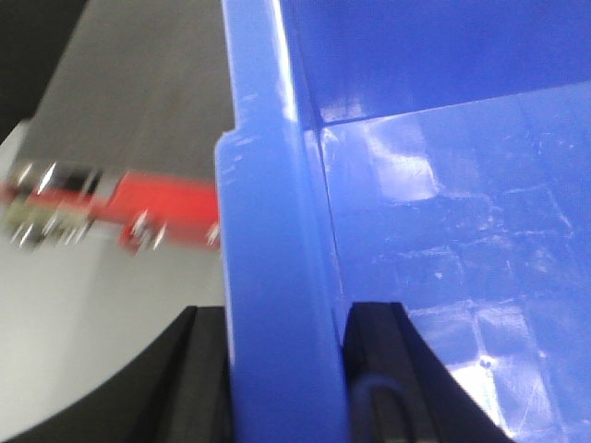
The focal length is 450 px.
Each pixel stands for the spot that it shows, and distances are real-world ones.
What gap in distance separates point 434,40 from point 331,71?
2.19 inches

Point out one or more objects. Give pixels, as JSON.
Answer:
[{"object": "floor", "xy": [92, 323]}]

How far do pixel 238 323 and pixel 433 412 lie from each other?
0.035m

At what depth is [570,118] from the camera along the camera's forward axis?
0.960 ft

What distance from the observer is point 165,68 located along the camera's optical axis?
1.916ft

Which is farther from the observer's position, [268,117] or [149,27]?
[149,27]

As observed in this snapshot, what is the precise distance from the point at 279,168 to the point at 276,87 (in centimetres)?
2.3

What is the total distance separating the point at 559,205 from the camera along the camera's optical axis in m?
0.277

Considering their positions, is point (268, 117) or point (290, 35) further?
point (290, 35)

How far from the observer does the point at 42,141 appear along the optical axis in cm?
54.2

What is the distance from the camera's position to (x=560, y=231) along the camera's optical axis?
0.271 metres

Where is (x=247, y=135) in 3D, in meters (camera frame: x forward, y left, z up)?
(0.098, 0.008, 0.014)

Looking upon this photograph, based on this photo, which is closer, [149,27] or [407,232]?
[407,232]

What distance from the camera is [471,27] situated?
9.33 inches

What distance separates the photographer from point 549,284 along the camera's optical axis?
26.2 cm

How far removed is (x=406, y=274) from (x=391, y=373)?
19.9cm

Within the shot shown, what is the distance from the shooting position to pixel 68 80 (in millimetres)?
585

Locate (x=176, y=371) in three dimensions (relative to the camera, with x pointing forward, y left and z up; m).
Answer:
(0.084, 0.020, -0.031)
